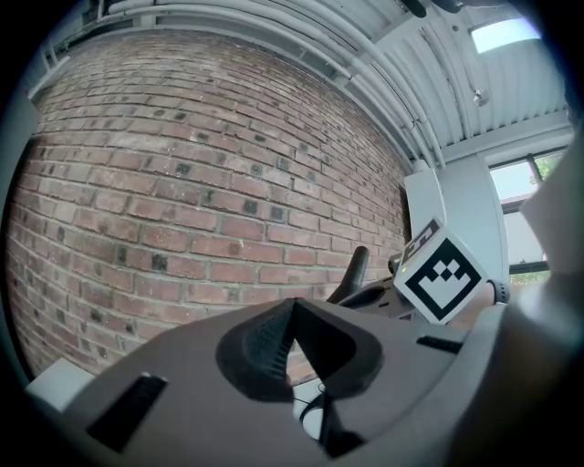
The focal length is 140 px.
> Depth estimate for point (277, 212), please. I need it in mm. Reply in plain English.
About 397 mm.
> What's the difference between how far point (418, 201) is and how far point (289, 160) is from the camera (mm)? Reply in plain English.
Looks like 389 mm.
> Figure out whether point (408, 298) or point (204, 299) is nearer the camera. Reply in plain English.
It looks like point (408, 298) is nearer.
> Identify whichever of point (384, 140) and point (276, 233) lies farther from the camera. Reply in plain English.
Point (384, 140).
